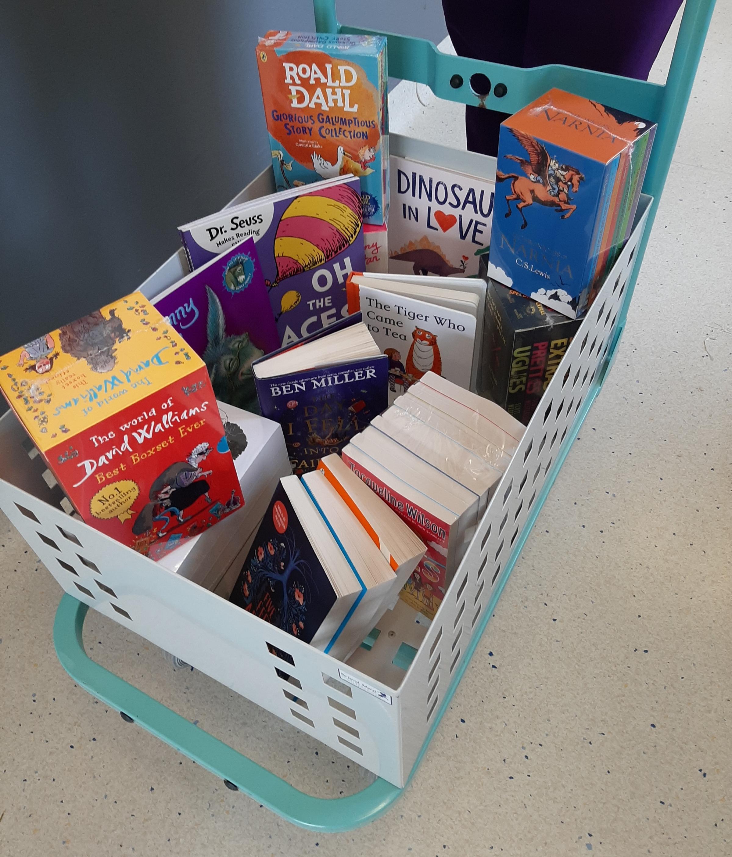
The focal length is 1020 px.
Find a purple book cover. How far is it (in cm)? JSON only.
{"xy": [293, 249], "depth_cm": 112.0}
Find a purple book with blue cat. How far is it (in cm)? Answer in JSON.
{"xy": [225, 320], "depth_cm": 107.8}
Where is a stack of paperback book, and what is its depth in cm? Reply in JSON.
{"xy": [435, 473], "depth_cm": 92.2}
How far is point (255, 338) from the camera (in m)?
1.12
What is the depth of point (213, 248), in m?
1.07
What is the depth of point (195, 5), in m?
1.25
